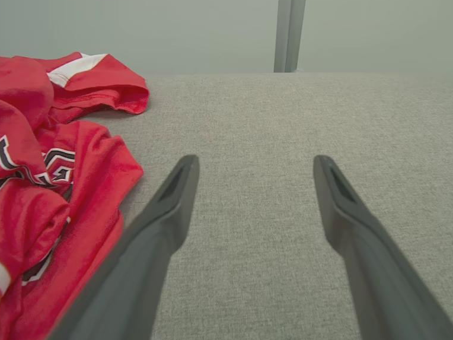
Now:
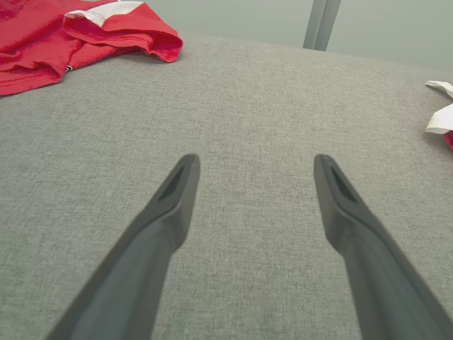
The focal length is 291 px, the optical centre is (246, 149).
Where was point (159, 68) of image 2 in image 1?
[129, 122]
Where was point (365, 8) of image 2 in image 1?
[326, 20]
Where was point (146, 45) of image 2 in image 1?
[112, 101]
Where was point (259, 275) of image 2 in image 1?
[252, 336]
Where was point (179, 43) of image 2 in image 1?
[146, 92]
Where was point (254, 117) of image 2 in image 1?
[229, 160]
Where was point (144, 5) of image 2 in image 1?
[108, 56]
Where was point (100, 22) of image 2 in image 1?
[63, 83]
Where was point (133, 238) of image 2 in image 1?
on the gripper
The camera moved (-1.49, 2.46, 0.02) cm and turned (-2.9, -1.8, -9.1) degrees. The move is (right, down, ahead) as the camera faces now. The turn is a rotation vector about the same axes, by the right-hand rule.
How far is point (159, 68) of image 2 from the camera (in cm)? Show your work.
Match in image 1: (129, 122)
Lens distortion: small
Without the rotation = (129, 122) rotated by (2.9, 1.8, 9.1) degrees = (145, 90)
Disparity in y = 90 - 68 = 22 px
Pixels from centre = 90 - 149 = -59 px
Depth = (focal length * move down - pixels from centre * move ahead) / disparity = (291 * 2.46 - (-59) * 0.02) / 22 = (715.86 - (-1.18)) / 22 = 717.04 / 22 = 32.6 cm
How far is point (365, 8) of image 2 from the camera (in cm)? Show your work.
Match in image 1: (326, 20)
Lens distortion: small
Without the rotation = (326, 20) rotated by (2.9, 1.8, 9.1) degrees = (359, 16)
Disparity in y = 16 - 8 = 8 px, too small to triangulate
Depth: about 72.9 cm
